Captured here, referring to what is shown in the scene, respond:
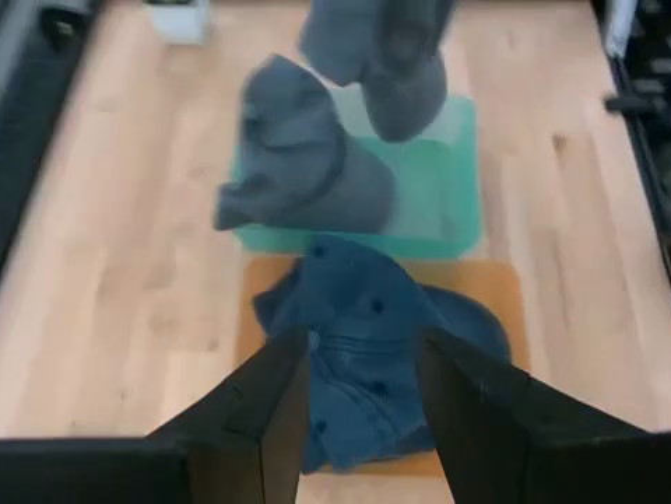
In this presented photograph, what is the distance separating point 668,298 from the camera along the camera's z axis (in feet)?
1.572

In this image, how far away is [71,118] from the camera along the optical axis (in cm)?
57.5

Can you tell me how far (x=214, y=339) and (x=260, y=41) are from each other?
1.409 ft

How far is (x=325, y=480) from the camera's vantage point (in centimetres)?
40.0

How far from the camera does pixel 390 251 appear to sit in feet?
1.434

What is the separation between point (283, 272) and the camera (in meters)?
0.429

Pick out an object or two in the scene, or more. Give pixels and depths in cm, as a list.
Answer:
- blue hat [373, 343]: 34.7 cm

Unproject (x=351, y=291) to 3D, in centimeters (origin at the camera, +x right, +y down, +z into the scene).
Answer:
(1.3, 3.3, 37.0)

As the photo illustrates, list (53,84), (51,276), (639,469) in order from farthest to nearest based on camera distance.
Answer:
(53,84)
(51,276)
(639,469)

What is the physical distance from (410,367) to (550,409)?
280 millimetres

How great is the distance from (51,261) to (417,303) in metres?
0.404

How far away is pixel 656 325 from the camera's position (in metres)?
0.467

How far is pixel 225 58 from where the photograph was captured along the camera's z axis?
624mm

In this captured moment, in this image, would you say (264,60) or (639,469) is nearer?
(639,469)

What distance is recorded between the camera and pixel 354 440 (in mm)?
309

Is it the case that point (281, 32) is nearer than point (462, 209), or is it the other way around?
point (462, 209)

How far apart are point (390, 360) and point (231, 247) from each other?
239 mm

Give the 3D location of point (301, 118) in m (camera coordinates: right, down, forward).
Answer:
(-0.032, -0.124, 0.420)
